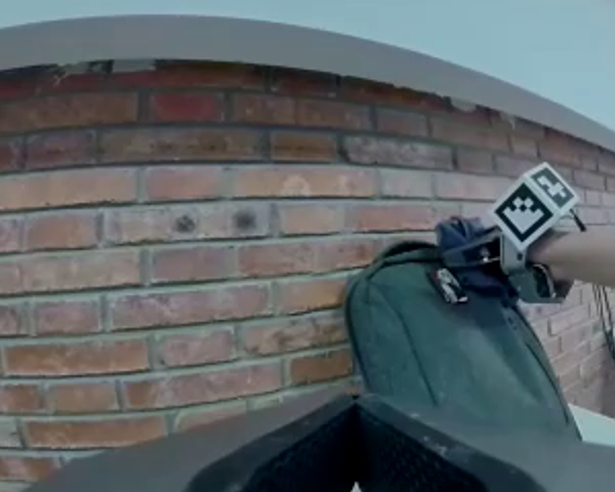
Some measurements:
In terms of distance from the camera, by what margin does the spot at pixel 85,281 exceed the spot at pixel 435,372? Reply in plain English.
2.8 inches farther.
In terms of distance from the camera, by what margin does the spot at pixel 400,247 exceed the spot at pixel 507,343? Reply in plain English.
5.5 inches farther.
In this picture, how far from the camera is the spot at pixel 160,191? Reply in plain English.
Somewhere near 16.4 inches.
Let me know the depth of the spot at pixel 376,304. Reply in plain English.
About 15.3 inches from the camera.
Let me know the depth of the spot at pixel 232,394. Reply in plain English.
The spot at pixel 232,394 sits about 16.9 inches away.
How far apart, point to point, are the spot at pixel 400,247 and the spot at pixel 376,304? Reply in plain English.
About 5.4 inches, straight-line.
